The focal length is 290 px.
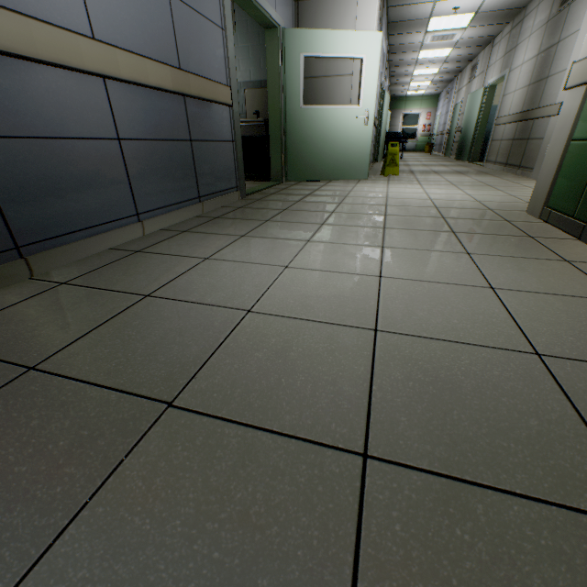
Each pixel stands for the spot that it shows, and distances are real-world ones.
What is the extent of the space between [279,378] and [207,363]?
0.23m

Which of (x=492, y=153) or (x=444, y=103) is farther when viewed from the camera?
(x=444, y=103)

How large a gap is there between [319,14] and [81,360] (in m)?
5.96

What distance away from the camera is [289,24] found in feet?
14.8

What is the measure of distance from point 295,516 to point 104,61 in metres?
2.39

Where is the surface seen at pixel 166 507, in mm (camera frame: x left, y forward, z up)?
(238, 549, -401)

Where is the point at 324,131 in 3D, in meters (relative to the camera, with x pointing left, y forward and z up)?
(-0.50, 4.77, 2.63)

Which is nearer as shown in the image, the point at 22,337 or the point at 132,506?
the point at 132,506

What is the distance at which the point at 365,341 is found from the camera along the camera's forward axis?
3.29 ft

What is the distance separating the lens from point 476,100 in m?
9.15

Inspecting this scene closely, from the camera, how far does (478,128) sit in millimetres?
9055

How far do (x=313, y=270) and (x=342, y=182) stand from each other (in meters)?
3.97

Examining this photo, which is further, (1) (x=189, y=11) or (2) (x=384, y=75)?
(2) (x=384, y=75)

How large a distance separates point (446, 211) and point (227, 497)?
3078 millimetres

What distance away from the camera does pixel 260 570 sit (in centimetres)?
47

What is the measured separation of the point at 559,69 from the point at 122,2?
258 inches

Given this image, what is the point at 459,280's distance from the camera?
1.44 m

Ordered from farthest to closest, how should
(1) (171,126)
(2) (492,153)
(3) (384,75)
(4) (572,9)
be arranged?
(3) (384,75)
(2) (492,153)
(4) (572,9)
(1) (171,126)

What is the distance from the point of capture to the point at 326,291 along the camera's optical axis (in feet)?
4.43

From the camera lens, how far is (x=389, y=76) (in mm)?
13383

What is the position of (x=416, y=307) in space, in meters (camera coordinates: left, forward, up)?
(-0.51, 1.21, -0.06)

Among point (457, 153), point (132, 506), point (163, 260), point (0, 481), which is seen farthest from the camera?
point (457, 153)

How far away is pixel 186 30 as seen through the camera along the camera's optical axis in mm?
2416
